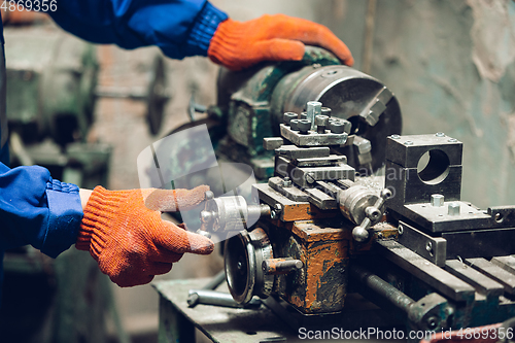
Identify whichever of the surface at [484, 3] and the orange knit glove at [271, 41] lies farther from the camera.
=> The surface at [484, 3], I'd say.
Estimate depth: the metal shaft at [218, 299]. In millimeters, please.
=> The metal shaft at [218, 299] sits about 1148 millimeters away.
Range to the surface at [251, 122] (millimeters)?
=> About 1249 millimeters.
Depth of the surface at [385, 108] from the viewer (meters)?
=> The camera is 1.15 meters from the surface at [385, 108].
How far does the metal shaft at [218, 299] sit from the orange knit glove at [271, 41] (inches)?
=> That's roughly 16 inches.
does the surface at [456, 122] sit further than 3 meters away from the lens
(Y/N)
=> N
